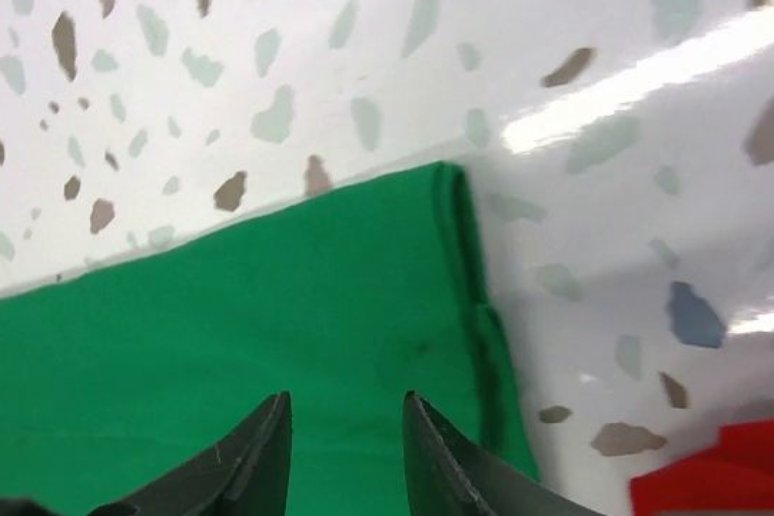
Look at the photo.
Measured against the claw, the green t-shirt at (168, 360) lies left.
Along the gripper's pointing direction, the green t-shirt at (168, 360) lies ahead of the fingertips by 7.0 centimetres.
